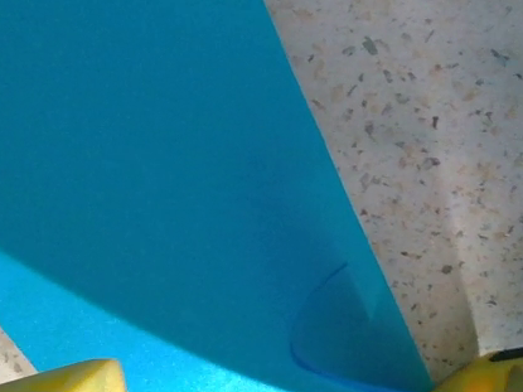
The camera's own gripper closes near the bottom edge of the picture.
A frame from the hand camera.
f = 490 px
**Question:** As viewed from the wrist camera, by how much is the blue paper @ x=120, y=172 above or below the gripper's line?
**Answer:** Up by 0.027m

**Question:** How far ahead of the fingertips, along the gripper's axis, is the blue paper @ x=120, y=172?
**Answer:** Approx. 0.042m

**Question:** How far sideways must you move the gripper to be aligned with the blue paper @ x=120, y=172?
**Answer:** Left by 0.047m

